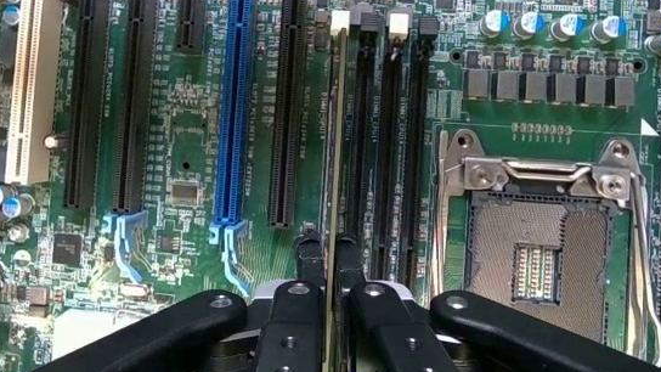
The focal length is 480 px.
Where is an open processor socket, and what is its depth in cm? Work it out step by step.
Position in the image: (531, 247)
Endpoints: (433, 239), (650, 252)
Size in the image = √((650 − 433)² + (252 − 239)²) = 217 px
Actual size ≈ 7.5 cm
Distance = focal length × actual size / size in the image = 480 × 7.5 / 217 = 16.6 cm
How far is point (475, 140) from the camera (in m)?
0.18
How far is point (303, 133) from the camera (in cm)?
18.7
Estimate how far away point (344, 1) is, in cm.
18.8
